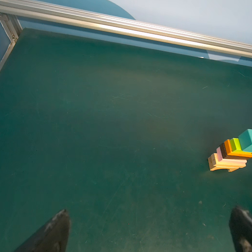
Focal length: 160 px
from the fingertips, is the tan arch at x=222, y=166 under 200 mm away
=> No
